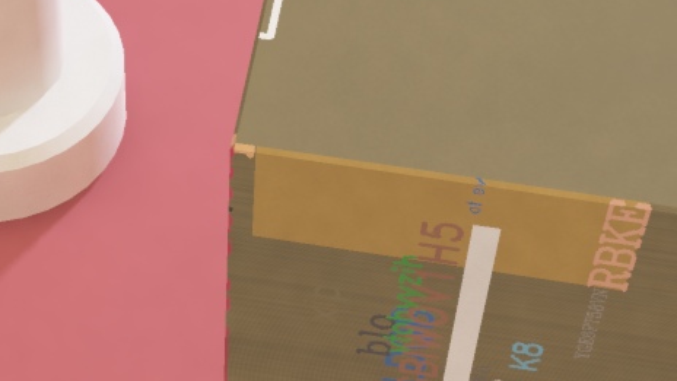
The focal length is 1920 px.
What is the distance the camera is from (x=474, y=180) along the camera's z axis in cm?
32.4

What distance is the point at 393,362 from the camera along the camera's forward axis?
0.369 meters

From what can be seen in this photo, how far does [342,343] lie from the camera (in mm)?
367

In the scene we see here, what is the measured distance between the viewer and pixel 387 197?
0.330 metres

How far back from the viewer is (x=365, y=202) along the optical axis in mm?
332

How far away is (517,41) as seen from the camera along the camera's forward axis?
13.52 inches

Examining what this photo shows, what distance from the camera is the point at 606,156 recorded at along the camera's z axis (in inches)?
12.92

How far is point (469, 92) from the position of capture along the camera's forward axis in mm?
335

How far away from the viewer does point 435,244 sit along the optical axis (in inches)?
13.32
